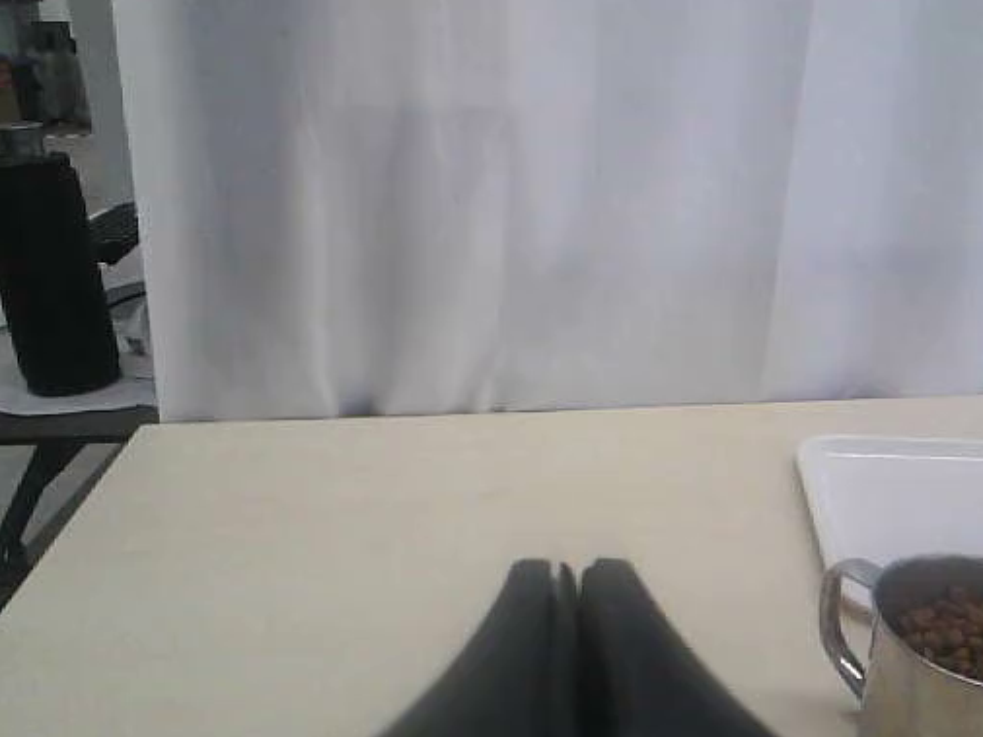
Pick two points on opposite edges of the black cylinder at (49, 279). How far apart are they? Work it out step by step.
Actual size ≈ 20.0 cm
Endpoints: (9, 126), (79, 393)
Size in the image = √((79 - 9)² + (393 - 126)²) = 276 px
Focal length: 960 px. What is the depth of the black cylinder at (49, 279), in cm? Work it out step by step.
Distance = focal length · actual size / size in the image = 960 · 20.0 / 276 = 69.6 cm
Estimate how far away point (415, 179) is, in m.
0.625
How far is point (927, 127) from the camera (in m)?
0.646
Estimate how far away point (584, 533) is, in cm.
55.2
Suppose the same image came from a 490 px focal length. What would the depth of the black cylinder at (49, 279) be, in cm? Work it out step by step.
Distance = focal length · actual size / size in the image = 490 · 20.0 / 276 = 35.5 cm
